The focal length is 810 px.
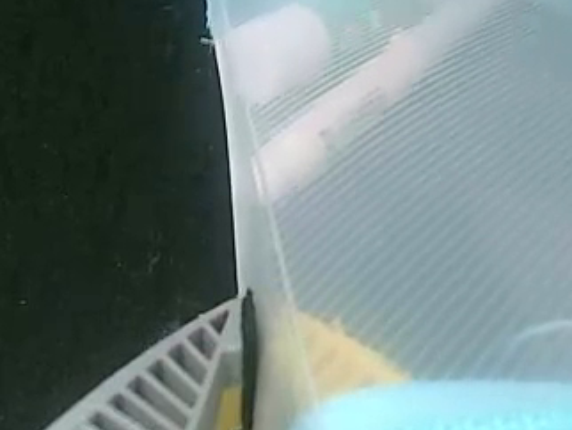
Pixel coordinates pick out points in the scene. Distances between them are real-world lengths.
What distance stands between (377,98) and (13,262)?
0.123 metres

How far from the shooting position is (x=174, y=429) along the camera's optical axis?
0.110 metres

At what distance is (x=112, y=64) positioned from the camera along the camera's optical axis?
0.859 feet

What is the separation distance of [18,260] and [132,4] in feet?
0.290

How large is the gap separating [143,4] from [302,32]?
5.5 cm

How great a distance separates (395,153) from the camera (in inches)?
8.81

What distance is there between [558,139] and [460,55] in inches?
1.69

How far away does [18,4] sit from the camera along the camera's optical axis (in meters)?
0.263

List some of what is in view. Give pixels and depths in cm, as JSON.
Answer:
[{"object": "pouch", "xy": [533, 191], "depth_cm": 21.6}]

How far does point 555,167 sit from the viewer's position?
22.1cm

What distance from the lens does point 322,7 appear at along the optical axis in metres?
0.253

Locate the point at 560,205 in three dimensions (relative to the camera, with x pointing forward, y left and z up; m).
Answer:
(0.214, -0.074, 0.003)

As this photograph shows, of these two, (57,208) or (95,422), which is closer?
(95,422)

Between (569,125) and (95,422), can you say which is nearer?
(95,422)

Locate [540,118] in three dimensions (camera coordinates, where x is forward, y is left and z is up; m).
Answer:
(0.233, -0.075, 0.028)

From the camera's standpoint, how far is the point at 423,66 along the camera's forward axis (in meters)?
0.247

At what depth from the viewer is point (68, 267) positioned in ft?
0.841
